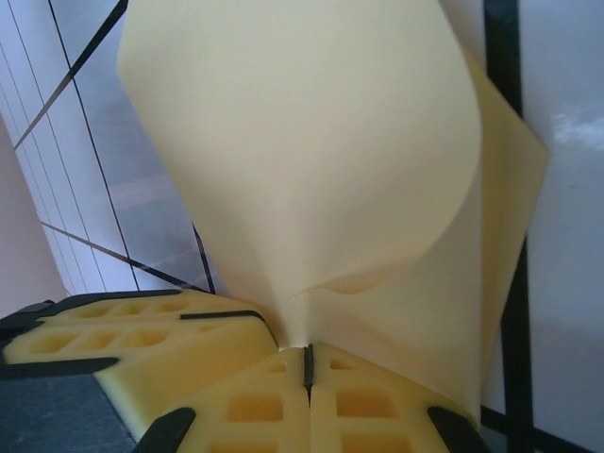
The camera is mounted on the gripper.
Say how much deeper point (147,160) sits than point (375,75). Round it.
8 cm
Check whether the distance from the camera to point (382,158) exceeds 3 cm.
Yes
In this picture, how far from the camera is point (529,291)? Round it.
5 cm
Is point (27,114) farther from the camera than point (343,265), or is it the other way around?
Point (27,114)
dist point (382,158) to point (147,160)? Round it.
11 cm
